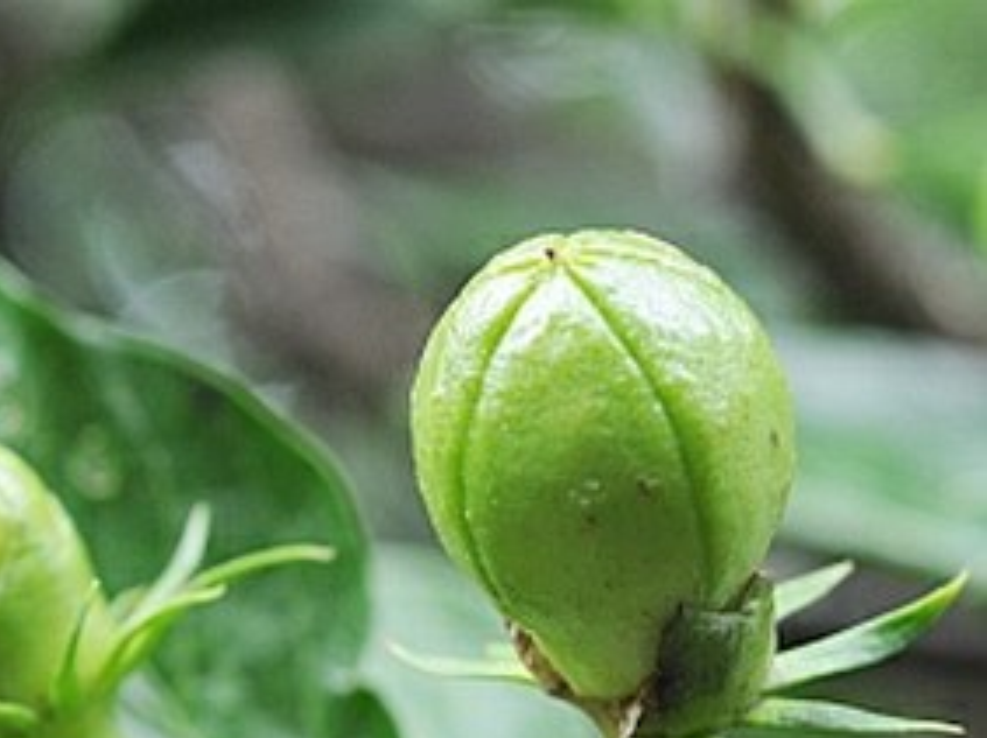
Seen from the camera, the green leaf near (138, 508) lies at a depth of 29.5 centimeters.
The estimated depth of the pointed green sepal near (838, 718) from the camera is 22.3 centimeters.
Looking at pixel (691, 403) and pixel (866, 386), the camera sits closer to pixel (691, 403).
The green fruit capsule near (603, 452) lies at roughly 20.9 centimeters from the camera.
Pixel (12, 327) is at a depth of 30.5 centimeters.
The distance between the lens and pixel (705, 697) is 22.2 centimeters.
